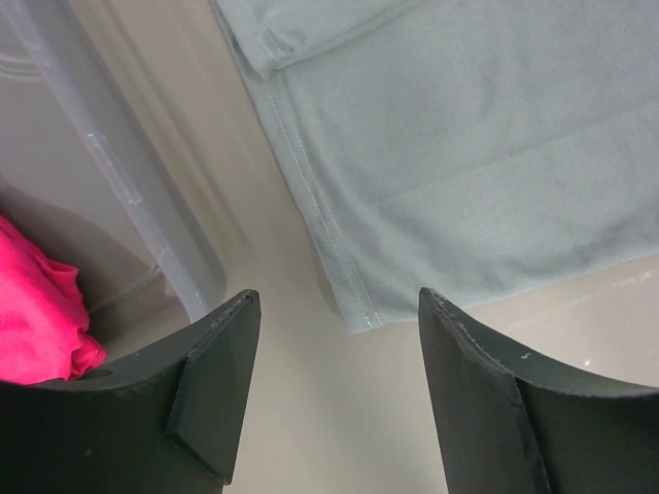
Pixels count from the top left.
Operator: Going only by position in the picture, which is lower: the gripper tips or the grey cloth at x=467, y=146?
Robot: The gripper tips.
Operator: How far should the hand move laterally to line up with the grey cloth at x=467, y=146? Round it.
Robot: Right 8 cm.
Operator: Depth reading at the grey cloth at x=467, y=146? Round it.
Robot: 24 cm.
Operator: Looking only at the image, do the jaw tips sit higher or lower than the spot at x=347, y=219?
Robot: Lower.
